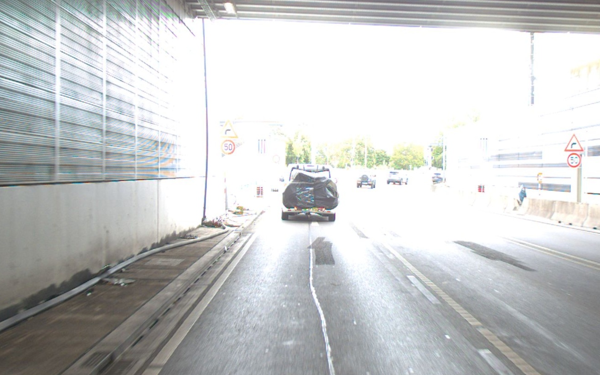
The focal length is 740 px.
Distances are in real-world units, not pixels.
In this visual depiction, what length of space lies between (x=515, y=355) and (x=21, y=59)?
564cm

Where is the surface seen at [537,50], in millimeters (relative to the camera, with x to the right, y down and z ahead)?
(15350, -8426, 46937)

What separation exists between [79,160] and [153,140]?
4536 millimetres

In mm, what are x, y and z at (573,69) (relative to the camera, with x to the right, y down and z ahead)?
(11936, -4914, 31655)

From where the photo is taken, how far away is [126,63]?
1215 centimetres

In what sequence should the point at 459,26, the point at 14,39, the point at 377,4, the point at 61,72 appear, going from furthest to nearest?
the point at 459,26, the point at 377,4, the point at 61,72, the point at 14,39

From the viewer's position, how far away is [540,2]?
54.0ft

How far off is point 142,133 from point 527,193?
27.2m

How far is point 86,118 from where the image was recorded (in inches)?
397

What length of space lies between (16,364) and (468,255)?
1029cm

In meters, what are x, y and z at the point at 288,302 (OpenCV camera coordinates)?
(-0.14, 1.35, 9.15)

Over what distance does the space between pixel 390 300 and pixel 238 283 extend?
2.45 metres

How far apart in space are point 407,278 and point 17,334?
6.00m

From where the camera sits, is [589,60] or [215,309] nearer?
[215,309]

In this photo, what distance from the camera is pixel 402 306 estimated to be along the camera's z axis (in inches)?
348

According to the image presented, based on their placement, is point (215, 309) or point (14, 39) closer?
point (14, 39)

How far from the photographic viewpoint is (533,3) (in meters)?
16.9

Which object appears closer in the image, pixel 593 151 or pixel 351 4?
pixel 351 4

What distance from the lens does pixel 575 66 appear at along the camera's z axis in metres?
31.5

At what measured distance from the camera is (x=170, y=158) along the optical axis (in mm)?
15938

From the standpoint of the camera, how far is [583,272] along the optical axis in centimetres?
1203

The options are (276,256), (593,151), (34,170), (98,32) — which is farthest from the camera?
(593,151)

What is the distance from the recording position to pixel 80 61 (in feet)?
32.0
